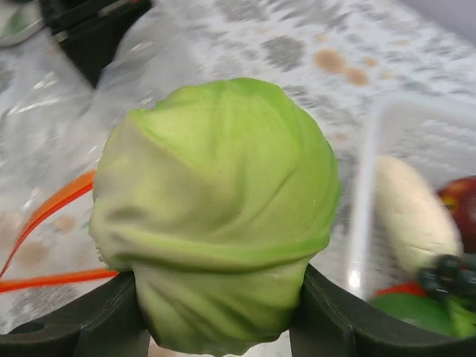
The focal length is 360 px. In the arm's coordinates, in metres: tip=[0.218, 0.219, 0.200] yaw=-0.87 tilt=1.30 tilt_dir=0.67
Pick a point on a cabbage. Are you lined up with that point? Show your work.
Cabbage: at (218, 188)
Going straight down, the gripper lands at: (222, 261)
Gap right in the picture ≈ -0.006 m
Gap up in the picture ≈ 0.002 m
Picture right, in the arm's axes = (cos(yaw), sin(yaw)) = (cos(-0.87), sin(-0.87)) = (0.645, -0.764)
Picture up, in the arm's axes = (-sin(yaw), cos(yaw)) = (0.764, 0.645)
Move = gap right × picture right + gap up × picture up = -0.006 × (0.645, -0.764) + 0.002 × (0.764, 0.645) = (-0.002, 0.006) m
New position = tip + move = (0.218, 0.219) + (-0.002, 0.006) = (0.216, 0.225) m
Distance to move = √((-0.002)² + 0.006²) = 0.006 m
Lined up (within 0.02 m)? 0.006 < 0.02, so yes
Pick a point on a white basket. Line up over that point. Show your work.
White basket: at (451, 138)
Going straight down, the gripper lands at: (222, 261)
Gap right in the picture ≈ 0.223 m
Gap up in the picture ≈ 0.159 m
Picture right, in the arm's axes = (cos(yaw), sin(yaw)) = (cos(-0.87), sin(-0.87)) = (0.645, -0.764)
Picture up, in the arm's axes = (-sin(yaw), cos(yaw)) = (0.764, 0.645)
Move = gap right × picture right + gap up × picture up = 0.223 × (0.645, -0.764) + 0.159 × (0.764, 0.645) = (0.265, -0.068) m
New position = tip + move = (0.218, 0.219) + (0.265, -0.068) = (0.483, 0.151) m
Distance to move = √(0.265² + (-0.068)²) = 0.274 m
Lined up before moving (within 0.02 m)? 0.274 ≥ 0.02, so no
